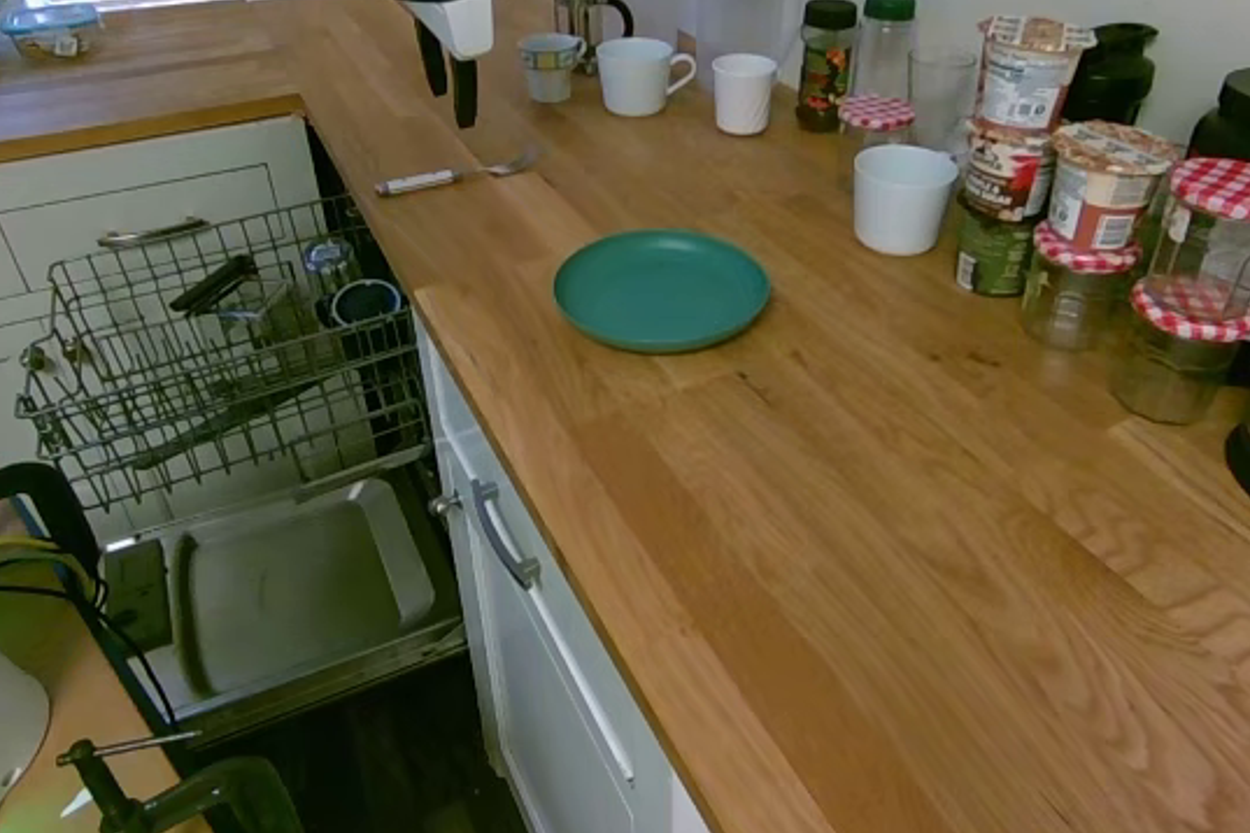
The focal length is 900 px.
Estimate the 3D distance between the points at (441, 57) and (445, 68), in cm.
1.5
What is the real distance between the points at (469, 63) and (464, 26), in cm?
6.8
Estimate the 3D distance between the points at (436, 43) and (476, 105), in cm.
9.8
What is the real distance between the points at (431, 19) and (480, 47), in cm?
7.9
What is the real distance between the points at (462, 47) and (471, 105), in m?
0.100
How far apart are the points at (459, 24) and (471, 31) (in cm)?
1.3
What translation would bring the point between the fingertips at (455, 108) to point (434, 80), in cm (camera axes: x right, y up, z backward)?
-2.6, 3.4, -1.2
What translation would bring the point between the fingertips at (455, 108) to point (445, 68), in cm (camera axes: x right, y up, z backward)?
-1.3, 4.6, -1.1
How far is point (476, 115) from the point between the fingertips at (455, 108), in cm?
5.2
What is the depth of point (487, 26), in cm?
85.0
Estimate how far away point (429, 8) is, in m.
0.891
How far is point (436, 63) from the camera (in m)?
0.994
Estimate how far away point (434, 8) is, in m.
0.877
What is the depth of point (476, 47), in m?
0.855
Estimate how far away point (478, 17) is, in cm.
84.1
